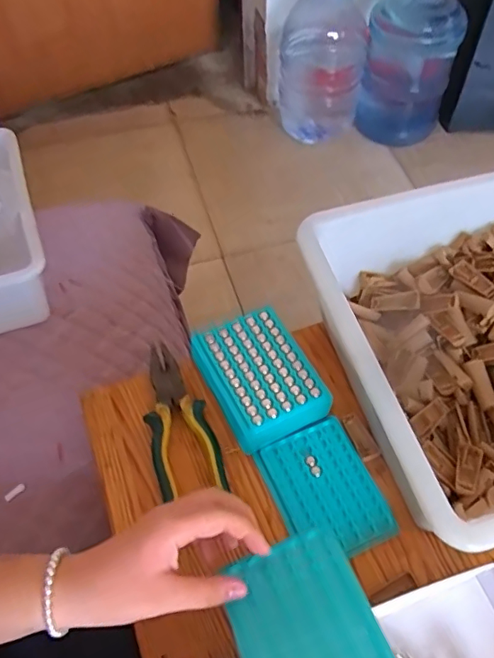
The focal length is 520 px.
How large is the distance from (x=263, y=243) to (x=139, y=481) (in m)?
0.991

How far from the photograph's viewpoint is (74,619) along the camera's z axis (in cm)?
33.3

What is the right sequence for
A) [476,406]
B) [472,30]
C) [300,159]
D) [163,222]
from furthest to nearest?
[300,159]
[472,30]
[163,222]
[476,406]

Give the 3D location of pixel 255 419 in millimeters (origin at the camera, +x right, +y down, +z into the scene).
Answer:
(8, 86, 482)

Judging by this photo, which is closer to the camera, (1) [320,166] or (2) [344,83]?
(2) [344,83]

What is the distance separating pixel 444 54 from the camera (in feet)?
4.978

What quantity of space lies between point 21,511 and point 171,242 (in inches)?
22.03

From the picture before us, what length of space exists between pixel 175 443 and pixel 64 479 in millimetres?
164

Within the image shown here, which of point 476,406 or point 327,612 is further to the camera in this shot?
point 476,406

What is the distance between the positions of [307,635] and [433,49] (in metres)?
1.575

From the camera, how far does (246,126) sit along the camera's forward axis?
1706 mm

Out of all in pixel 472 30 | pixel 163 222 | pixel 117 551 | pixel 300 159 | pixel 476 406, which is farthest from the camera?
pixel 300 159

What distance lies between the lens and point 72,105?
1812 mm

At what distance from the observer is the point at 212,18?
225.1 cm

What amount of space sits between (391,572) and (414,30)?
1490 millimetres

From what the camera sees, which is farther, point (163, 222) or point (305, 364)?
point (163, 222)

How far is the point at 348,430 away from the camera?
0.521 m

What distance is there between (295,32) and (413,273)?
1.269m

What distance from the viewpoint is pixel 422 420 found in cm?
46.0

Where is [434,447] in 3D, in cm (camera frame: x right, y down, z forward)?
(16.6, 10.6, 44.9)

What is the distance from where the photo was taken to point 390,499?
18.94 inches

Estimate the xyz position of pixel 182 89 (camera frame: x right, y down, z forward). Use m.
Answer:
(-0.223, -0.830, 1.907)

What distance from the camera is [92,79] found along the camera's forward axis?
2.172 metres
